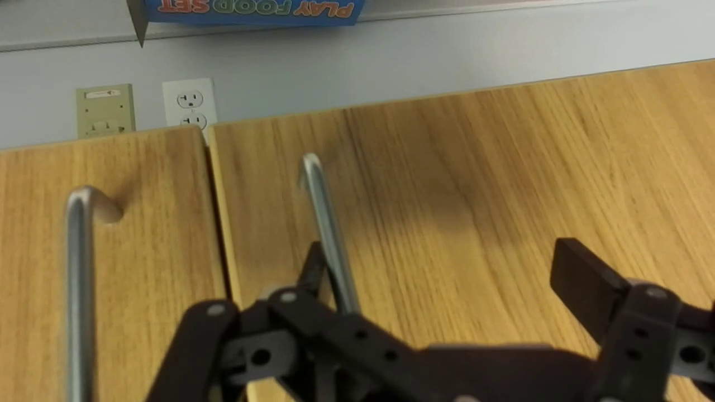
**Estimate the camera's range to the spot at pixel (256, 274). No need to be exact.**
16 cm.

**Estimate the camera's range to the spot at pixel (442, 21). No need to be exact.**
73 cm.

**Estimate the camera's range to the spot at pixel (221, 248). No need to be exact.**
17 cm.

**Estimate the camera's range to the spot at pixel (301, 70). No need to be exact.**
64 cm.

